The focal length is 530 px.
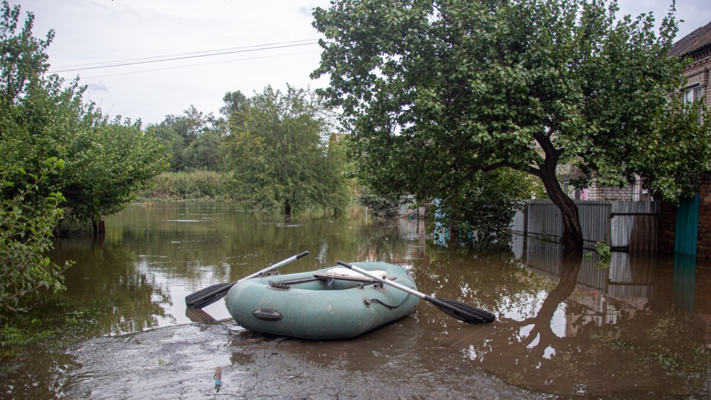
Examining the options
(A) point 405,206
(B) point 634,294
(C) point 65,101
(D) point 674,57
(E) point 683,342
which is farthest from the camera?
(A) point 405,206

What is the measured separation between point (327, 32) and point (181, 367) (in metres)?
9.06

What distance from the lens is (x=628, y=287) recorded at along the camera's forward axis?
9.81 metres

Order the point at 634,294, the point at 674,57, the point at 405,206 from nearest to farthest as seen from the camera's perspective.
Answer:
the point at 634,294, the point at 674,57, the point at 405,206

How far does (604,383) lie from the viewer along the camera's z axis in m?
5.07

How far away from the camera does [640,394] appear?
4.77 meters

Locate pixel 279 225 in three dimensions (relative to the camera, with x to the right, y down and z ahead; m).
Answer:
(-3.80, 1.28, 26.67)

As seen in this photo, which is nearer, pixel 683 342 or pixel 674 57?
pixel 683 342

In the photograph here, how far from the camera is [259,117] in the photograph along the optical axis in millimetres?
31906

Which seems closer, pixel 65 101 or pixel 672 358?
pixel 672 358

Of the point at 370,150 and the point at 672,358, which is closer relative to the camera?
the point at 672,358

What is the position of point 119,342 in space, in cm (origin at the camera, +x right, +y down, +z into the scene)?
(-286, 173, 642)

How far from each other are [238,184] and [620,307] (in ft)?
87.6

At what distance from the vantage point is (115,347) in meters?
6.23

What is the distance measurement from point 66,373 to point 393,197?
11.6 metres

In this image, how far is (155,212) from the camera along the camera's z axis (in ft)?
123

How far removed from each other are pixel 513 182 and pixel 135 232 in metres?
15.2

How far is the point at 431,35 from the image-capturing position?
12398 mm

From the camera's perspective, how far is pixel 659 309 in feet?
26.8

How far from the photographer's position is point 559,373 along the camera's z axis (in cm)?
542

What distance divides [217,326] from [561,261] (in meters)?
9.21

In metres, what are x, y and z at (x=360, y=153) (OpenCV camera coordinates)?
(0.14, -1.26, 14.48)

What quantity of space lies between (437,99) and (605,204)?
21.2ft
